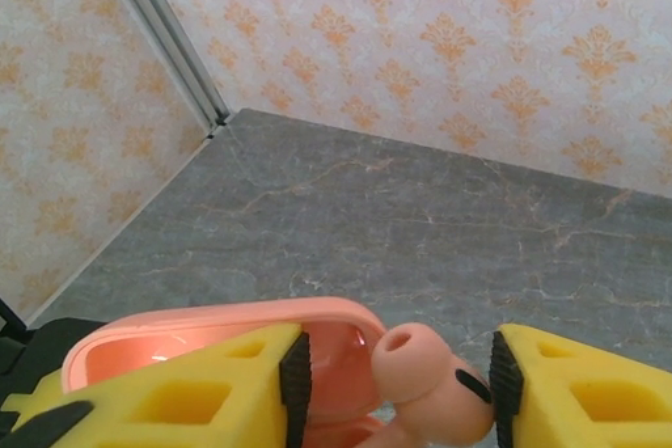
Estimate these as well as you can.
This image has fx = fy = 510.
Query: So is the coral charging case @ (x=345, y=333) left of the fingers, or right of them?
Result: I'd say left.
